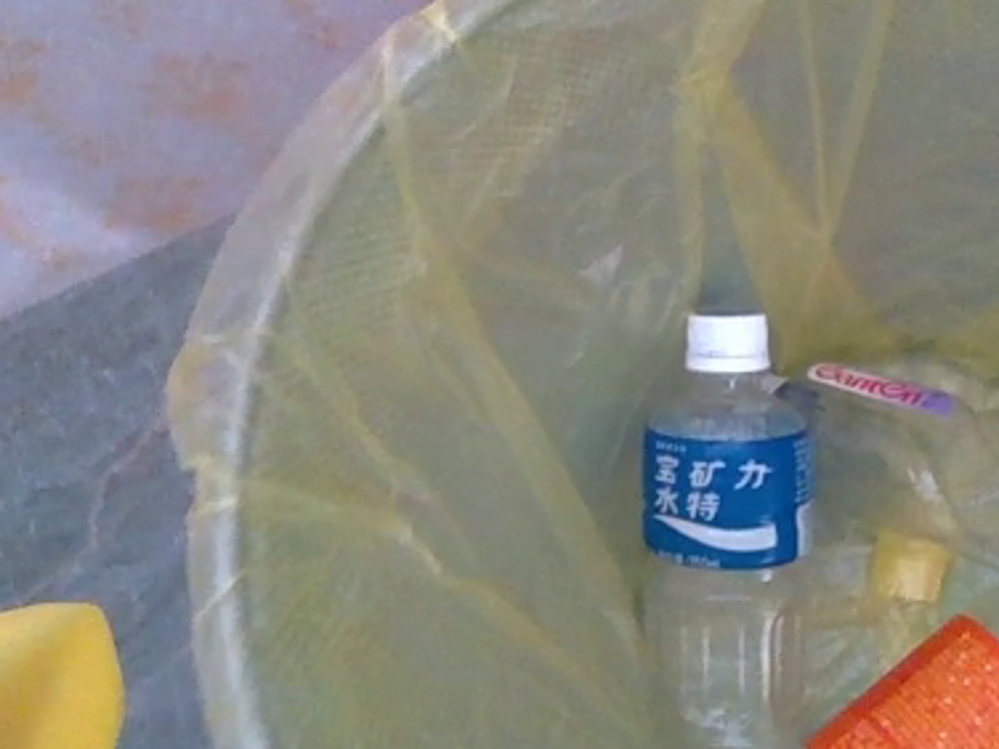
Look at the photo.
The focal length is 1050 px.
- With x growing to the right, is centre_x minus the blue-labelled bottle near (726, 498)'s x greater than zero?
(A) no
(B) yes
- A
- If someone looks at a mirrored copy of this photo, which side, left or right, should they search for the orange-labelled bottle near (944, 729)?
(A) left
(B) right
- A
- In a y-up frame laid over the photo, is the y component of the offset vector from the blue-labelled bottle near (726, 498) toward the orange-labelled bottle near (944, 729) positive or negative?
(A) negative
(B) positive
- A
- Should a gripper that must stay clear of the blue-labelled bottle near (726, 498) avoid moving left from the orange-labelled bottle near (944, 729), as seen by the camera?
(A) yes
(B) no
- A
